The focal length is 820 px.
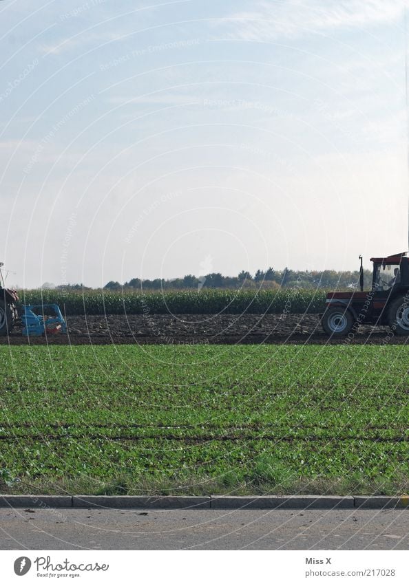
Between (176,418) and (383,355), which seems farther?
(383,355)

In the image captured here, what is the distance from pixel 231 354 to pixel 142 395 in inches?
389

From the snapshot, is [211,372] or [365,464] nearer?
[365,464]

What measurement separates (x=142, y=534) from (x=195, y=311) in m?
47.4

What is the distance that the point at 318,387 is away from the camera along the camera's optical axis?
63.8 ft

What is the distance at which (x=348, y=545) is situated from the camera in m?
8.12

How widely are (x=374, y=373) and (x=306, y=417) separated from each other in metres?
7.28

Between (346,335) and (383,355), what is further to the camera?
(346,335)

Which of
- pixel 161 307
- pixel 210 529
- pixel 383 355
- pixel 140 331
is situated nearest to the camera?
pixel 210 529

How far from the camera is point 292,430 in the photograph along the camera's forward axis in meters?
14.1

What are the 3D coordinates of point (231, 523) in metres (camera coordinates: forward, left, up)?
(9.09, -0.30, -2.57)

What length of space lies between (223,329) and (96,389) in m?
23.1

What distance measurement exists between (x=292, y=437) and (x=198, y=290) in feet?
145

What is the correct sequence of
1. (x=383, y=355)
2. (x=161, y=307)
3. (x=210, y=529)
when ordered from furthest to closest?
(x=161, y=307)
(x=383, y=355)
(x=210, y=529)

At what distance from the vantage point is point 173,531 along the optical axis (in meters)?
8.74

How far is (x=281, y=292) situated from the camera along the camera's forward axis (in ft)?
185

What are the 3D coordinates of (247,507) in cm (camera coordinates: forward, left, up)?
(982, -52, -259)

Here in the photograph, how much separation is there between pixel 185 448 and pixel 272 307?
4249cm

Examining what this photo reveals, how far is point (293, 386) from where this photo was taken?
19609mm

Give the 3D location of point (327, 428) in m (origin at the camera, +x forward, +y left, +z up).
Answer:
(14.41, -2.17, -2.40)

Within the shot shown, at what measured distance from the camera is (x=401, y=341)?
33281 mm

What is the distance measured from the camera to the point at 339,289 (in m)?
50.0

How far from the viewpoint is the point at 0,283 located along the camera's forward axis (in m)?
37.7
